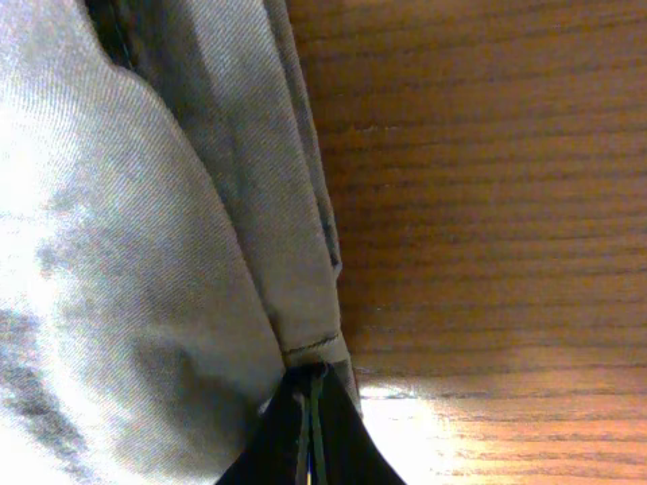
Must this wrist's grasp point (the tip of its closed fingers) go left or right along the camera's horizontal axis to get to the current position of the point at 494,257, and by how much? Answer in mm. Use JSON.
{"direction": "right", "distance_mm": 36}

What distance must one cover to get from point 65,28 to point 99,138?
1.9 centimetres

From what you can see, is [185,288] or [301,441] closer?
[301,441]

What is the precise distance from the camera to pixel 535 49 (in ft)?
0.241

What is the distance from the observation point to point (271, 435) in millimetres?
64

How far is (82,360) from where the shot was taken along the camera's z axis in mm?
100

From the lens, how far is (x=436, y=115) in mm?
78

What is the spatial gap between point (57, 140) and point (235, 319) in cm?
4.9

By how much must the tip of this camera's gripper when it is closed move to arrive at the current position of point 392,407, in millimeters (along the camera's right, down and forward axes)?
(19, 2, 1)

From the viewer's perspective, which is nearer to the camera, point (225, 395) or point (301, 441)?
point (301, 441)

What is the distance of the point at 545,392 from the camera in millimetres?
91

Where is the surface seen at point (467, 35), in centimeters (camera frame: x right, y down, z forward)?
(2.4, -3.5, 7.4)

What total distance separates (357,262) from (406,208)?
1.4 cm

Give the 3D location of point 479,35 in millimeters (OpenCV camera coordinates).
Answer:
(26, -35, 74)

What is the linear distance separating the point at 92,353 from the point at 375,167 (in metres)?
0.076

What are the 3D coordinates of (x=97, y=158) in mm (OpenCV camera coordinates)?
(-43, -16, 82)

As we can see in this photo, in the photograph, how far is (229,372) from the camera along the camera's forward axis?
0.095 metres

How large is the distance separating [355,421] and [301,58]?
6.2 centimetres

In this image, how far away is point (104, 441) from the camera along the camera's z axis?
0.351ft

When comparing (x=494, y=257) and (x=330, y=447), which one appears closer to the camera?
(x=330, y=447)

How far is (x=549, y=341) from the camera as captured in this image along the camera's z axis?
8.8cm

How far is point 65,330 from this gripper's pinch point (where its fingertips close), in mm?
58

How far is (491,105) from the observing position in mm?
77

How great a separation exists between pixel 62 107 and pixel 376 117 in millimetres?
58
